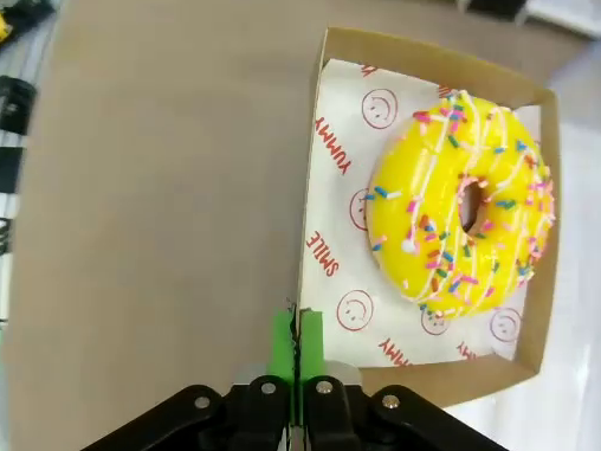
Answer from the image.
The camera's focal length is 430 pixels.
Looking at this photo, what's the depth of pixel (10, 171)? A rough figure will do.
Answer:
18 inches.
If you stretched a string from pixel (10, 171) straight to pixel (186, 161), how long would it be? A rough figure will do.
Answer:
12 inches.
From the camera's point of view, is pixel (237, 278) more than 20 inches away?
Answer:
Nope.
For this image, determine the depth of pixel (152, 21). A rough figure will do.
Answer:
13 inches.
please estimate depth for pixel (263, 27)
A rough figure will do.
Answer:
13 inches.
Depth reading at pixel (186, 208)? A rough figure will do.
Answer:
12 inches.
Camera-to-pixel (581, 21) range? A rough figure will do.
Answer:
13 inches.
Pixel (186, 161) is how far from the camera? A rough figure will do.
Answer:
13 inches.
